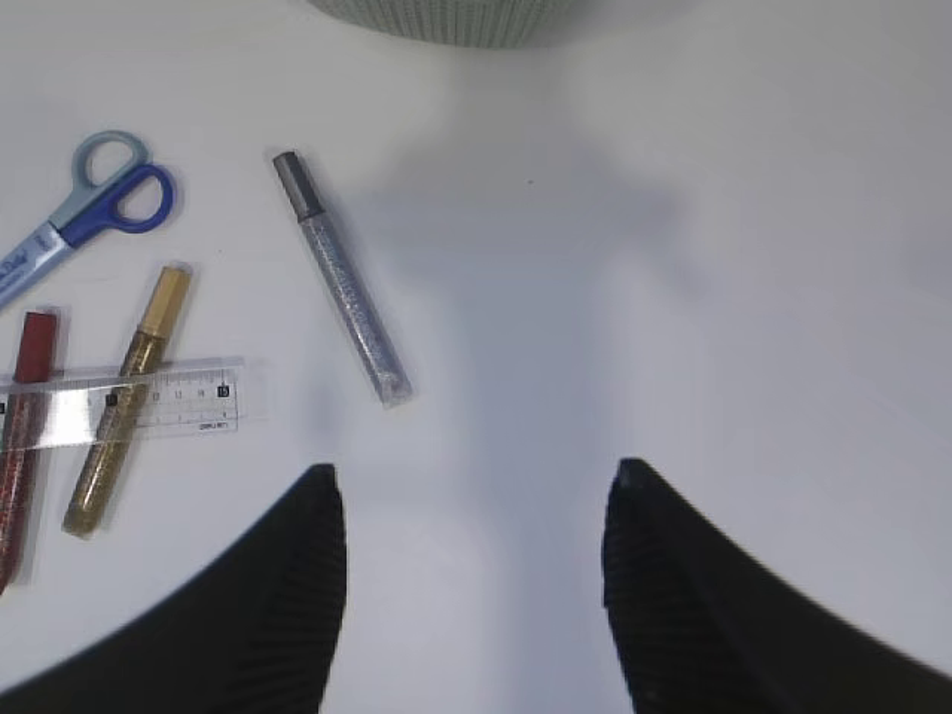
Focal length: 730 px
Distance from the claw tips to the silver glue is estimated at two hundred thirty-five millimetres.
